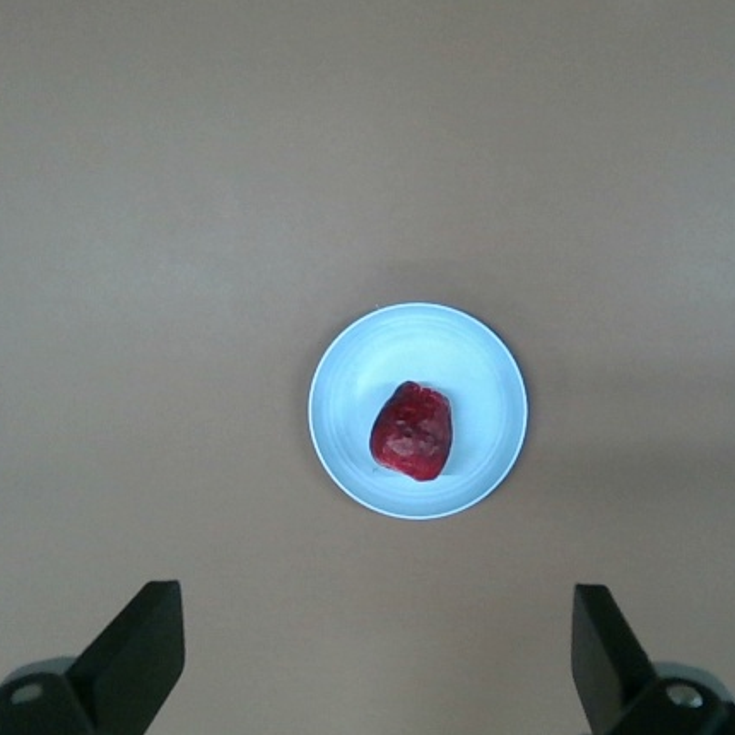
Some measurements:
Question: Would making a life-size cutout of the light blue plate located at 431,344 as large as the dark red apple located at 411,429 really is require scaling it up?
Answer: no

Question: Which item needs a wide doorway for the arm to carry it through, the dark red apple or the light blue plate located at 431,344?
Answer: the light blue plate

